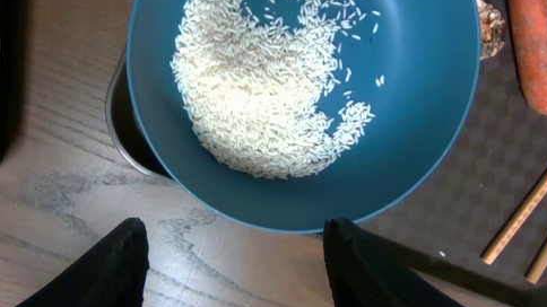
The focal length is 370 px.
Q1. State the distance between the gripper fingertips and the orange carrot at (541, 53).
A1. ~26.6cm.

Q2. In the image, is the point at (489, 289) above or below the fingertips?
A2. Below.

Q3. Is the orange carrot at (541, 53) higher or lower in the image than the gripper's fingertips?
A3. Higher.

